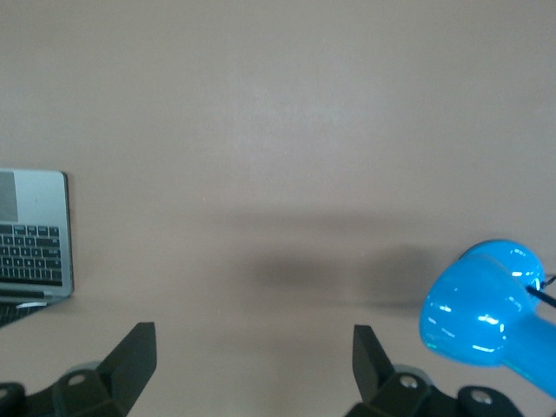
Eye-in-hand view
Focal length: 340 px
Is the spot at column 360, row 245 less than 0.7 meters from the camera? True or false?
Answer: True.
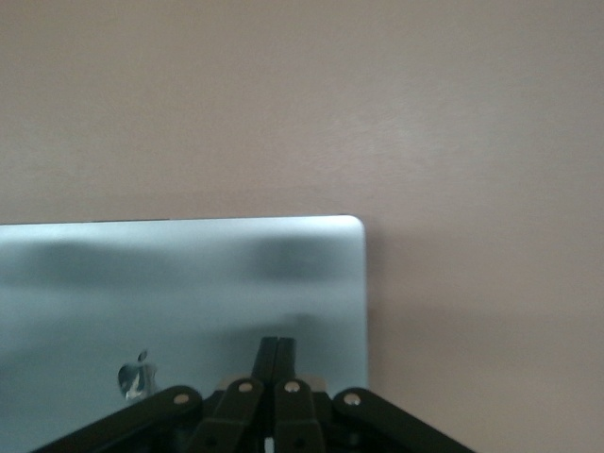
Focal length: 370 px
Is the spot at column 224, row 338 less than 0.53 meters from the camera? True or false?
Answer: True.
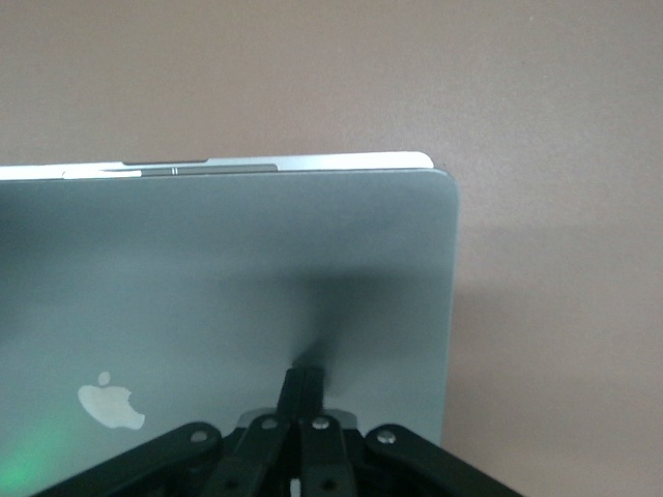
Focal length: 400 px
Is the spot at column 38, row 282 less than 0.072 meters from the camera? True or false?
Answer: False.
